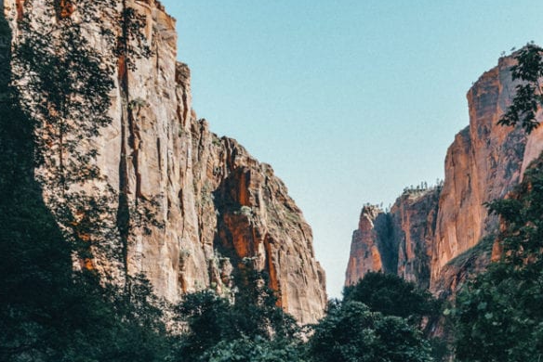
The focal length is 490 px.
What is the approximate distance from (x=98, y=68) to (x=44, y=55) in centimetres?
96

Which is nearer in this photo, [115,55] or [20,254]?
[20,254]

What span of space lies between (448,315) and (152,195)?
1820 inches

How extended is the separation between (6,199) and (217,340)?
43.7 feet

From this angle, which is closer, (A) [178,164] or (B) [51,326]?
(B) [51,326]

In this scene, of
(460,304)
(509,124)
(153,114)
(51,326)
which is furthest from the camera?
(153,114)

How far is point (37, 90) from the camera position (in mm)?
10385

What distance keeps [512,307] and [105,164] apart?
4124 centimetres

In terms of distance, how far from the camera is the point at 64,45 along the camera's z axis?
1079 centimetres

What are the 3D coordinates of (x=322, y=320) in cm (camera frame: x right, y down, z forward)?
(156, 428, 1464)

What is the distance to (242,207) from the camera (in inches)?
3180

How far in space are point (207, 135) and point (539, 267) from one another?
73024 mm

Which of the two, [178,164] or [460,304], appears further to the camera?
[178,164]

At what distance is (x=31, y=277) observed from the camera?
10.5 m

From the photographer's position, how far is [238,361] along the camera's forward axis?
9257mm

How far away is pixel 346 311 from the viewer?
14805 mm

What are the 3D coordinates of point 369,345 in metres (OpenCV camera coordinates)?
(2.89, 4.86, 13.91)

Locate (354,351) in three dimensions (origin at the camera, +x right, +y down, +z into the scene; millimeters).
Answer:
(2446, 5010, 13891)

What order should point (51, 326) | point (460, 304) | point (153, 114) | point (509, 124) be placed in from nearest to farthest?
1. point (460, 304)
2. point (509, 124)
3. point (51, 326)
4. point (153, 114)

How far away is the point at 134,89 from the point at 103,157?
1236cm

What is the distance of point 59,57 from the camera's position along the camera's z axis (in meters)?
10.9

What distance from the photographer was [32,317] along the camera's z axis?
11.4 m

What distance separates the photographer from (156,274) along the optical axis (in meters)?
46.7
